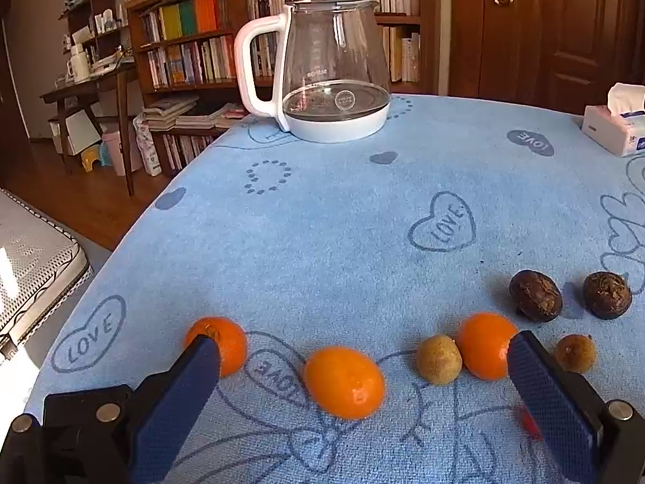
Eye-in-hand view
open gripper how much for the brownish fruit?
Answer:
26 mm
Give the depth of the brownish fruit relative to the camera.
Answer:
182 mm
